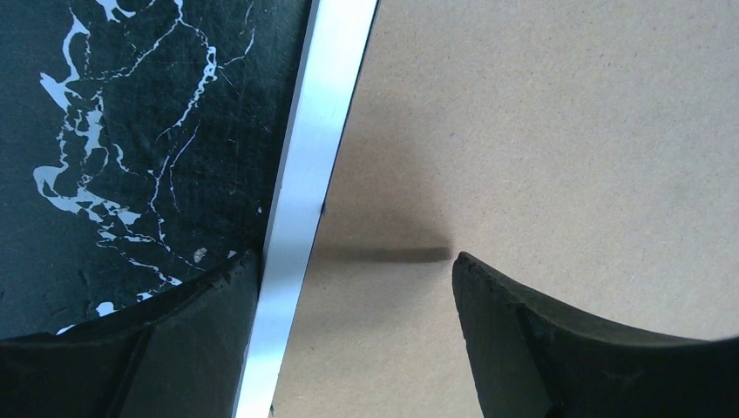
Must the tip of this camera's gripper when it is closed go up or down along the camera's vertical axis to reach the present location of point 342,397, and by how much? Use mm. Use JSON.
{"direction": "down", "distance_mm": 78}

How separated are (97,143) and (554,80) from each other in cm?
15.4

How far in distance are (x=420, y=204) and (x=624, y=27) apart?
0.315 feet

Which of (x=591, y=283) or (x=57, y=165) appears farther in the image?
(x=591, y=283)

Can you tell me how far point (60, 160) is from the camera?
0.114 meters

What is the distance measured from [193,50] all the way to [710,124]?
0.206 metres

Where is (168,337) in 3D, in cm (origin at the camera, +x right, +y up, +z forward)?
(-4.0, -2.6, 7.7)

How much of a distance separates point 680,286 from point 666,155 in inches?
3.91

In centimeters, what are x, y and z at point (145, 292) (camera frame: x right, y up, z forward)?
(-8.4, -3.1, 14.5)

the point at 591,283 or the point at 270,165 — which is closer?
the point at 270,165

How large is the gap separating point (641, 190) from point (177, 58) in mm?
194

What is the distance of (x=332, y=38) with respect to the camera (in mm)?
111

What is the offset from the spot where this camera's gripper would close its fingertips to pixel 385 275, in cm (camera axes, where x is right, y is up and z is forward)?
(1.2, -0.9, 1.2)

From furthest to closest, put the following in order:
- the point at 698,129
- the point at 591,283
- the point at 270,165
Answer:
the point at 591,283 > the point at 698,129 > the point at 270,165

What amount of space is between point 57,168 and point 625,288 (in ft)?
0.852

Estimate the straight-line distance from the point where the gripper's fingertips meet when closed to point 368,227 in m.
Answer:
0.013

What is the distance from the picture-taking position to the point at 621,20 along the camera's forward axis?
131 mm

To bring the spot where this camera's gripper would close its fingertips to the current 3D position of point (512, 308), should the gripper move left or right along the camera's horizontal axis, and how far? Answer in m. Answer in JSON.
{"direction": "right", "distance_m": 0.039}

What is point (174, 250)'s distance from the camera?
0.139m

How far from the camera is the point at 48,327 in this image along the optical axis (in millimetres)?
142

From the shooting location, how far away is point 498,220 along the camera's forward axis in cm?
16.1

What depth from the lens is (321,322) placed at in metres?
0.164

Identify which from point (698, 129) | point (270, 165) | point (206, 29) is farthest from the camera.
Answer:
point (698, 129)

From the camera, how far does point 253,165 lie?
0.130 m

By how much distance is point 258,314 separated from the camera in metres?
0.148

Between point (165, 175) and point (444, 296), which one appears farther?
point (444, 296)

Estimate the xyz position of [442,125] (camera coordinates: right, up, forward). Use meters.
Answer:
(0.028, 0.031, 0.133)
